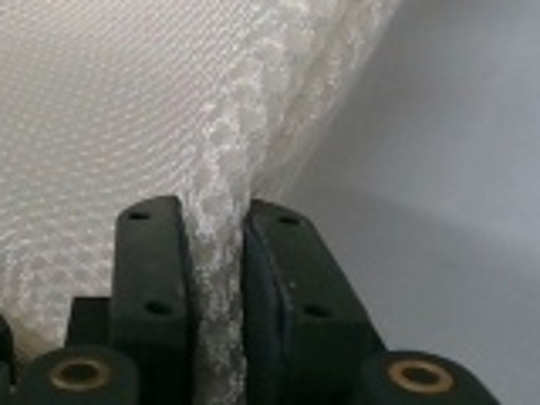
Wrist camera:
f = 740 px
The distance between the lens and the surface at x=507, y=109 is 0.132 meters.
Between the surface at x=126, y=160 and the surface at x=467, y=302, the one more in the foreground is the surface at x=467, y=302.
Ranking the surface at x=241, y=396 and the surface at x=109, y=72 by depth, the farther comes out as the surface at x=109, y=72.
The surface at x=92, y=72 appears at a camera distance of 0.183 meters.
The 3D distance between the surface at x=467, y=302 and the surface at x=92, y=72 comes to 0.108 meters.
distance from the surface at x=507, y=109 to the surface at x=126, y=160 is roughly 0.080 meters
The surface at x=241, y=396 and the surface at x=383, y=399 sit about 0.032 meters from each other.
